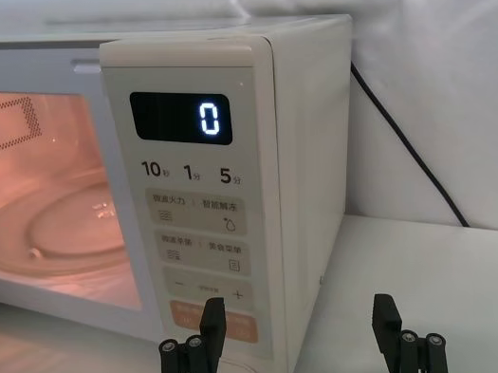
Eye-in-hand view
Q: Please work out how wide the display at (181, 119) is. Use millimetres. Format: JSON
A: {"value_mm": 23}
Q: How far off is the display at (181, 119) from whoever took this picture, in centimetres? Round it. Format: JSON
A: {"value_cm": 17}
